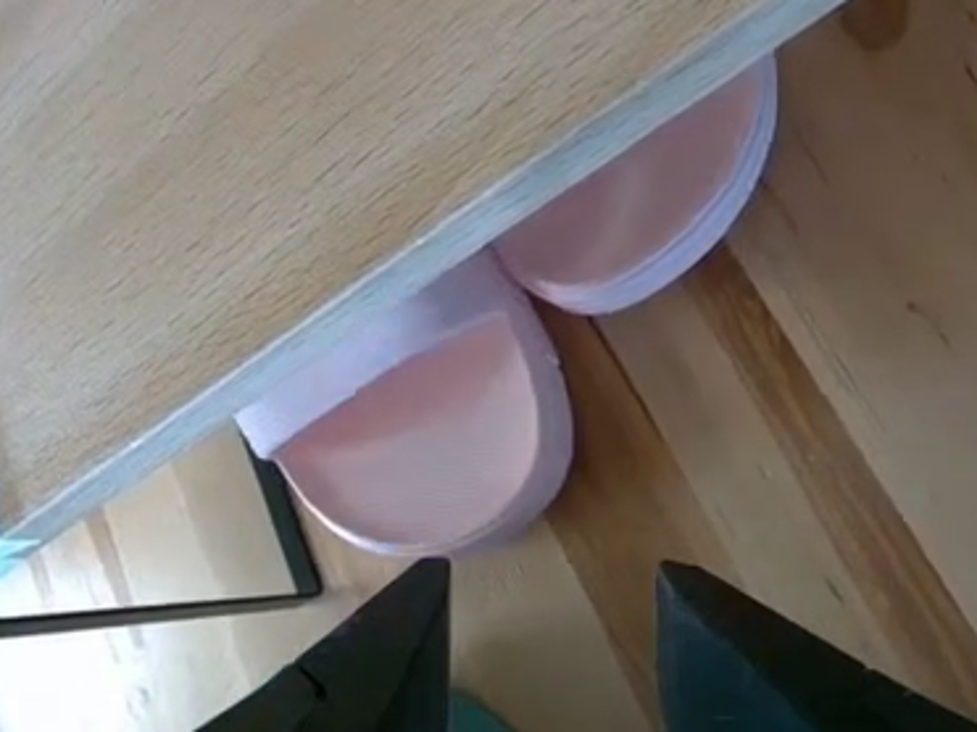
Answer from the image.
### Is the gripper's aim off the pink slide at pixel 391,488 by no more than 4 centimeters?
nope

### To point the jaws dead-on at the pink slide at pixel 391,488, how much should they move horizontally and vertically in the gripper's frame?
Left: 4.1 centimeters; down: 4.5 centimeters.

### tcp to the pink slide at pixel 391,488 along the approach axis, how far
Roughly 14.9 centimeters.

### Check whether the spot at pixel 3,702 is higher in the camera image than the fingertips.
Nope.

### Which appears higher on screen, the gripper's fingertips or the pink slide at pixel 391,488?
The pink slide at pixel 391,488.

